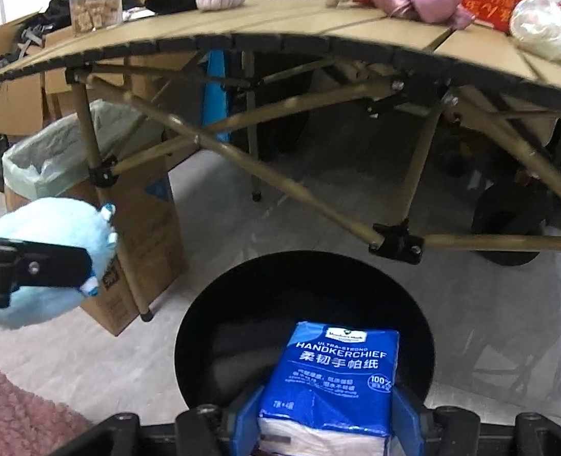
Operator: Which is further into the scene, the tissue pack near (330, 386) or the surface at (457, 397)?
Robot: The surface at (457, 397)
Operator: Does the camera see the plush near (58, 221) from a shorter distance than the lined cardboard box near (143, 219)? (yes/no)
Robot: Yes
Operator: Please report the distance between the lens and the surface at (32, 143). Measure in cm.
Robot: 57.7 centimeters
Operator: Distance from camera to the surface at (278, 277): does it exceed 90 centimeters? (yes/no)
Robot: No
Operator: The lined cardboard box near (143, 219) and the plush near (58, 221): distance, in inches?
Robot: 18.8 inches
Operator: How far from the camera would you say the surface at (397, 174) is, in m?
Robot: 1.064 meters
